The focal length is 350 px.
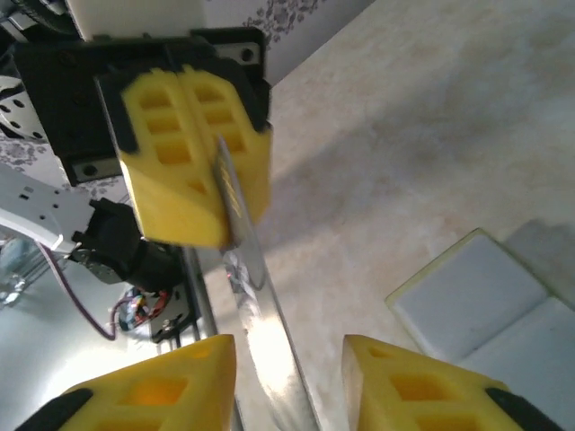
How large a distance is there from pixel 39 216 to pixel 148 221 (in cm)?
34.3

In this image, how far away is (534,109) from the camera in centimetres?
35.5

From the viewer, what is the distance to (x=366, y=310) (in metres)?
0.336

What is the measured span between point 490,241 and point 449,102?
0.649 ft

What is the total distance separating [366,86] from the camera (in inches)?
20.63

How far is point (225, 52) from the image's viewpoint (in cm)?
16.3

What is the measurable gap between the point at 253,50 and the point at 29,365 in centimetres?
69.5

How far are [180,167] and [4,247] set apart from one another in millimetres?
1040

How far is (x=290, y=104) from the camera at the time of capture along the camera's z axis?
0.609m

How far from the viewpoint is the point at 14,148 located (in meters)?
0.604

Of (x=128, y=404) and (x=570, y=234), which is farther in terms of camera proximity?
(x=570, y=234)

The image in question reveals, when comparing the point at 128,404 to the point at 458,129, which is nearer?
the point at 128,404

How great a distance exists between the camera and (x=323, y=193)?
0.450m

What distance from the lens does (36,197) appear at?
38.1 centimetres

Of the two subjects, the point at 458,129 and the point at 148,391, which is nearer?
the point at 148,391

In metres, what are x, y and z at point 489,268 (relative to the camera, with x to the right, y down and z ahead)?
(0.165, 0.041, 0.287)

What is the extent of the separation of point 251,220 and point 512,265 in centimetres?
27.1

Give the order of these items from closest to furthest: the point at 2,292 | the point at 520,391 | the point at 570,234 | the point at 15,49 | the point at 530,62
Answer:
the point at 15,49 < the point at 520,391 < the point at 570,234 < the point at 530,62 < the point at 2,292

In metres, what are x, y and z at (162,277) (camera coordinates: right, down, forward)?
(-0.172, 0.080, 0.483)

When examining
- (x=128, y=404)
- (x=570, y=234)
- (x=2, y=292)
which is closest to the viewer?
(x=128, y=404)

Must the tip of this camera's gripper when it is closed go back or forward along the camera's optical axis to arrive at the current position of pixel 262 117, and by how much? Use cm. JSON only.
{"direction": "forward", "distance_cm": 3.5}

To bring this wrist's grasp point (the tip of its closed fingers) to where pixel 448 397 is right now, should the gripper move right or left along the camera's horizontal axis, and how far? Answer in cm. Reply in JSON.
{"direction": "right", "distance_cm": 3.0}

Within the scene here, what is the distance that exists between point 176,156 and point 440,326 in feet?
0.828

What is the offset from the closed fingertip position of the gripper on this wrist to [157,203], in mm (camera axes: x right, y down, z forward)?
(-41, -40, 17)

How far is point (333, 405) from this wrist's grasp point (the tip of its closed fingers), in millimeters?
248

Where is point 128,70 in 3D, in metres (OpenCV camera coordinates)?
(-0.057, -0.053, 0.125)

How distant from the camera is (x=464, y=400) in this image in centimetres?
6.0
